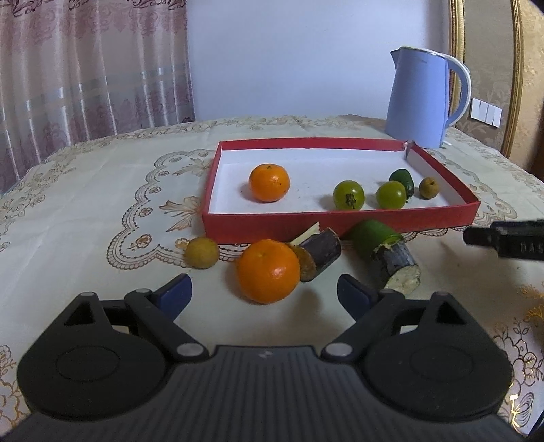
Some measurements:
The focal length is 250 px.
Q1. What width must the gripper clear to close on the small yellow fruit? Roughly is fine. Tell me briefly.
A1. It's about 3 centimeters across.

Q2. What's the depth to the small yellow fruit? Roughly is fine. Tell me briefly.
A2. The camera is 19 centimeters from the small yellow fruit.

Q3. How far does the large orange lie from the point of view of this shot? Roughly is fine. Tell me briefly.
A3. Close to 16 centimeters.

